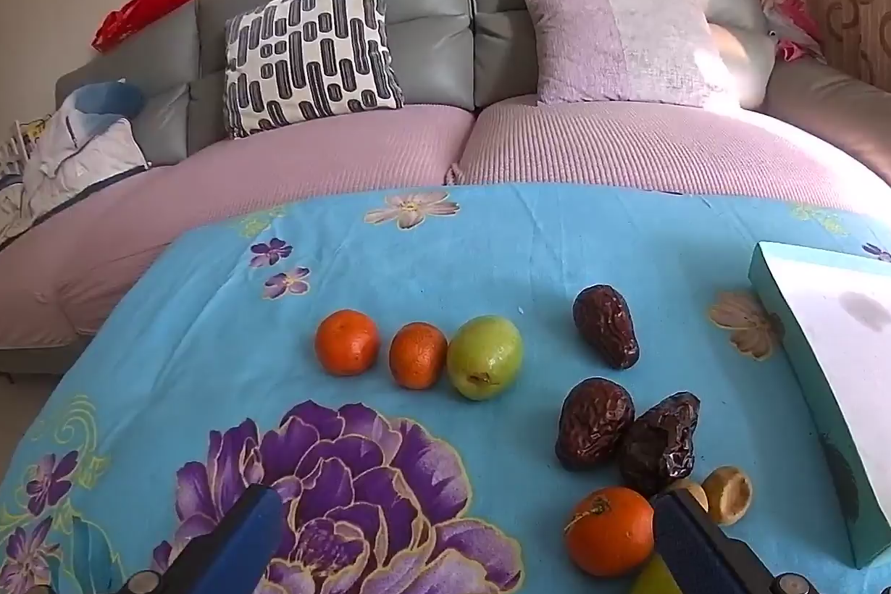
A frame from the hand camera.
Side to side, the width of the green fruit at (483, 361) is about 45 mm.
The green fruit at (483, 361) has a depth from the camera of 219 mm.
Comparing the patterned cushion at (310, 54) with the dark wrinkled date at (600, 408), the nearer to the camera is the dark wrinkled date.
